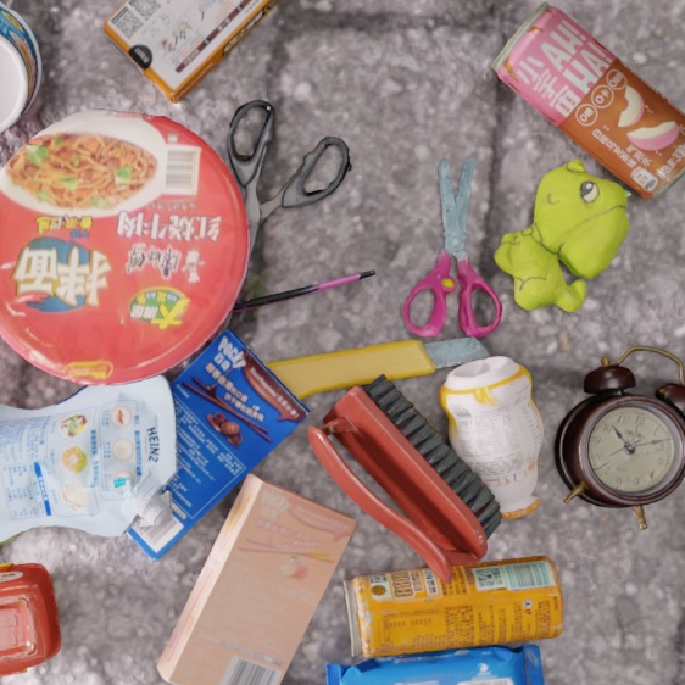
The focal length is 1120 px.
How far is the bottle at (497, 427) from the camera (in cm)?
77.7
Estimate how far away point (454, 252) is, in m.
0.791
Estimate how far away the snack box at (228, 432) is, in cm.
80.4
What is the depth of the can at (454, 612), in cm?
78.5
